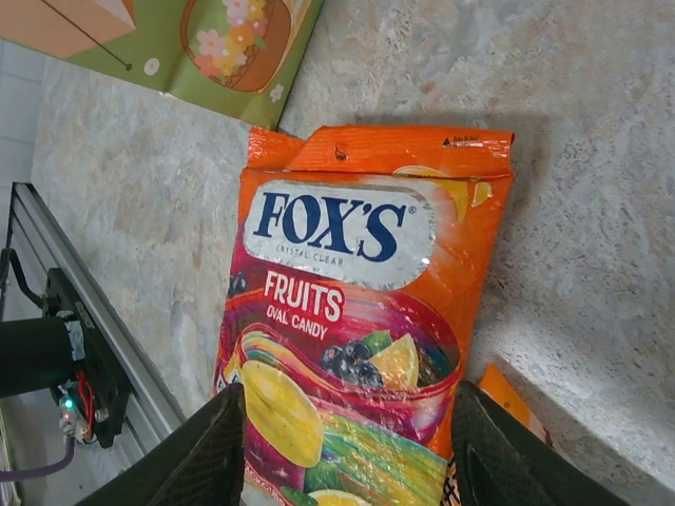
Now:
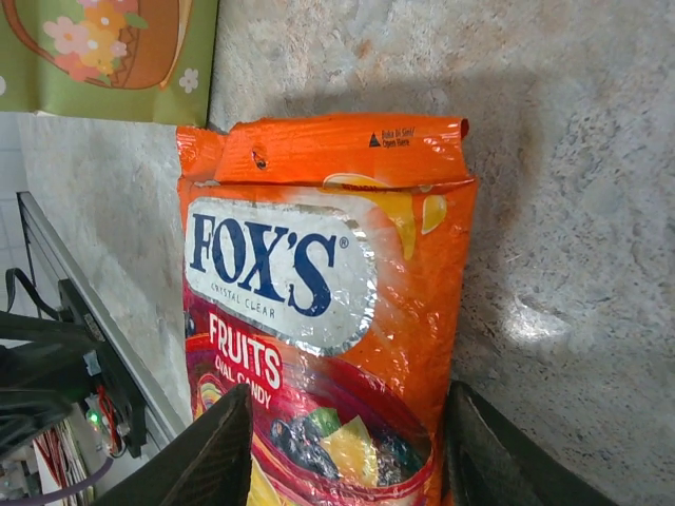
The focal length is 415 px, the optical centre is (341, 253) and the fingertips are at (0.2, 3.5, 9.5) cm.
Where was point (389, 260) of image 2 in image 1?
[446, 222]
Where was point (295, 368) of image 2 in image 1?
[356, 302]
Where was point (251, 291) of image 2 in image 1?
[321, 247]
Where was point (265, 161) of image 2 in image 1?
[345, 155]
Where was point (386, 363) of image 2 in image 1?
[436, 293]
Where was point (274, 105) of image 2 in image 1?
[345, 120]
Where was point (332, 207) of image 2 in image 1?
[404, 186]
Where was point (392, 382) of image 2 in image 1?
[439, 306]
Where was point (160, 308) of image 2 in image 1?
[179, 289]
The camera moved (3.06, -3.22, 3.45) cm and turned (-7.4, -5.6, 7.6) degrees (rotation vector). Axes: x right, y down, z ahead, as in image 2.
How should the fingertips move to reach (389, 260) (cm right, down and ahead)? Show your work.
Same point in image 1: (446, 222)
Lens distortion: small
Without the rotation = (446, 222) rotated by (7.4, 5.6, -7.6) degrees = (484, 148)
Disparity in y = 148 - 260 = -112 px
Pixels from centre = 148 - 253 = -105 px
Depth = (focal length · move down - pixels from centre · move ahead) / disparity = (415 · (-3.22) - (-105) · 3.45) / (-112) = (-1336.3 - (-362.25)) / (-112) = -974.05 / (-112) = 8.7 cm
Right of the camera = (x - centre x) · depth / focal length = (389 - 341) · 8.7 / 415 = 1.0 cm
Down from the camera = (y - centre y) · depth / focal length = (260 - 253) · 8.7 / 415 = 0.1 cm
From the fingertips = (right, down, depth) - fingertips = (1.0, 0.1, 8.7) - (0.2, 3.5, 9.5) = (0.8, -3.4, -0.8) cm
Would the fingertips close on that exact spot? no
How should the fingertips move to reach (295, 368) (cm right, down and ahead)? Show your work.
Same point in image 1: (356, 302)
Lens distortion: small
Without the rotation = (356, 302) rotated by (7.4, 5.6, -7.6) degrees = (399, 243)
Disparity in y = 243 - 368 = -125 px
Pixels from centre = 243 - 253 = -10 px
Depth = (focal length · move down - pixels from centre · move ahead) / disparity = (415 · (-3.22) - (-10) · 3.45) / (-125) = (-1336.3 - (-34.5)) / (-125) = -1301.8 / (-125) = 10.4 cm
Right of the camera = (x - centre x) · depth / focal length = (295 - 341) · 10.4 / 415 = -1.2 cm
Down from the camera = (y - centre y) · depth / focal length = (368 - 253) · 10.4 / 415 = 2.9 cm
From the fingertips = (right, down, depth) - fingertips = (-1.2, 2.9, 10.4) - (0.2, 3.5, 9.5) = (-1.4, -0.6, 0.9) cm
Would the fingertips close on that exact spot? maybe
